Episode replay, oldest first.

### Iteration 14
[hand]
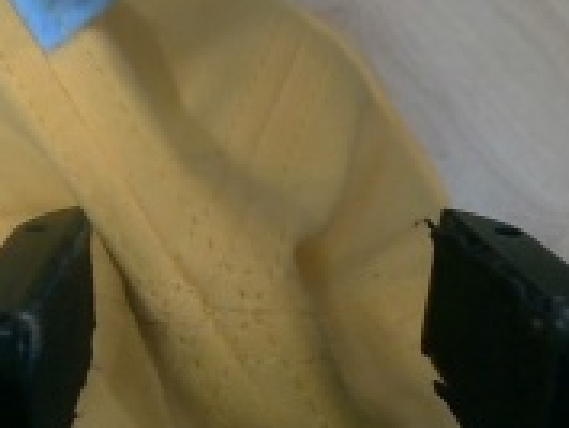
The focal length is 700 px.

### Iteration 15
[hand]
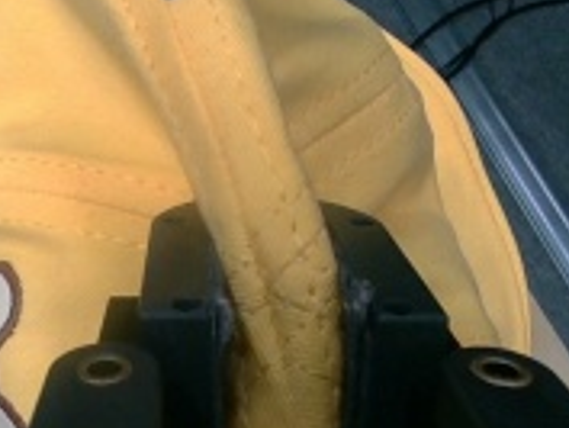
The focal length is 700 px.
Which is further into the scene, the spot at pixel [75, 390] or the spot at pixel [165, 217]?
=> the spot at pixel [165, 217]
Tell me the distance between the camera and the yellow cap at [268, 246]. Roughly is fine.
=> approx. 9 cm
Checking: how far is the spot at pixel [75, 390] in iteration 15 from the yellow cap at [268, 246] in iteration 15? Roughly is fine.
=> approx. 3 cm
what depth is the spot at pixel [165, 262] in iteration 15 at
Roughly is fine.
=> approx. 9 cm
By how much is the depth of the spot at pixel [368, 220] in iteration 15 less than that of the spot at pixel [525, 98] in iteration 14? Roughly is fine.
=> 14 cm
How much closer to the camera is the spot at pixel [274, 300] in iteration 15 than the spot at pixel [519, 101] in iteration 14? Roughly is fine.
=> 16 cm
